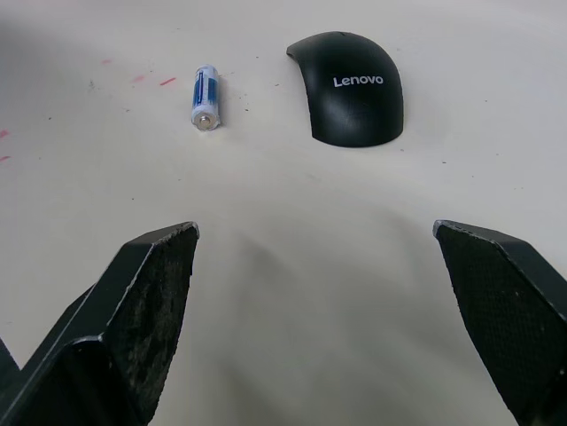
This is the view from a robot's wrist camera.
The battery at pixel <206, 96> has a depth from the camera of 18.2 cm.
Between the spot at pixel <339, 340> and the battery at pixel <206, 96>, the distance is 13.5 cm.
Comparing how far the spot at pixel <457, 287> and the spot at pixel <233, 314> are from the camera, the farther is the spot at pixel <233, 314>.
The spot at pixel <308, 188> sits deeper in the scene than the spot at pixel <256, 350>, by 5.0 cm.
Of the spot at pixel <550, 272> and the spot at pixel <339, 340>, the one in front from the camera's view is the spot at pixel <550, 272>.
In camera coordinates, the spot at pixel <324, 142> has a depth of 18.4 cm.
